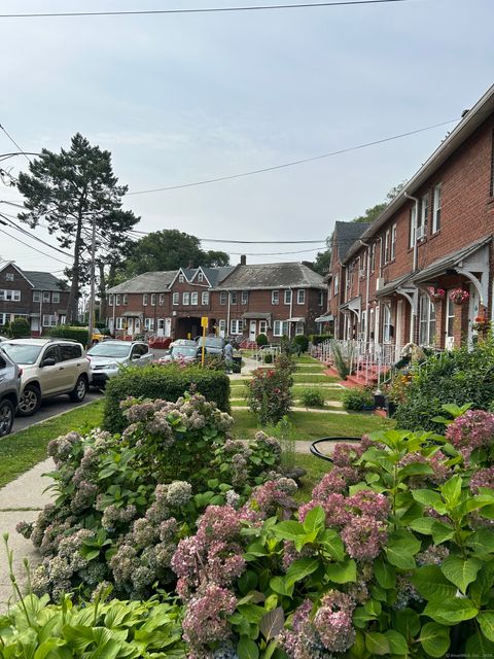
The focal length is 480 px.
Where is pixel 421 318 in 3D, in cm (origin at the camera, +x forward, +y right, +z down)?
(1502, 547, -34)

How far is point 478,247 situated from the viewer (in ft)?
31.9

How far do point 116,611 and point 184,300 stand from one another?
5889cm

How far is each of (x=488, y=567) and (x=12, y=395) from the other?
948 cm

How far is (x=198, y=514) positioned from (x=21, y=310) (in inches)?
2849

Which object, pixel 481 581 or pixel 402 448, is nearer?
pixel 481 581

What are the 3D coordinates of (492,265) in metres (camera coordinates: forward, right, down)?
(9.66, 4.95, -1.30)

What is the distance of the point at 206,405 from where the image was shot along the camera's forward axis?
12.6 ft

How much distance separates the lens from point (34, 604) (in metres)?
2.13

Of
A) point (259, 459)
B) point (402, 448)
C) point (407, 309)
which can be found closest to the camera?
point (402, 448)

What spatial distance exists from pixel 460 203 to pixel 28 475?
1089cm

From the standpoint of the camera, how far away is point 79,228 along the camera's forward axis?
46750mm

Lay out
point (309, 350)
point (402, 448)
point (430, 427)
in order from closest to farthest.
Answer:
point (402, 448)
point (430, 427)
point (309, 350)

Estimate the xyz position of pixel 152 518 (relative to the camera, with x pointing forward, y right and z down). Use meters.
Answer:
(2.93, -0.58, 1.16)

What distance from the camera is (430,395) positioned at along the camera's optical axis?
5.80m

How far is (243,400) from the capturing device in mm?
13805

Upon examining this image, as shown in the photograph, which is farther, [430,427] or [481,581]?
[430,427]

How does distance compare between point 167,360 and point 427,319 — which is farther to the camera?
point 427,319

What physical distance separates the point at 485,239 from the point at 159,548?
944cm

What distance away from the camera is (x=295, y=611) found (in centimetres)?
172

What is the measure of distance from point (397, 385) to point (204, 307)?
49.2m

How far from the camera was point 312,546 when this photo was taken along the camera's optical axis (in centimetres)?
175

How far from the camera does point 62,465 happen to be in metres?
3.86
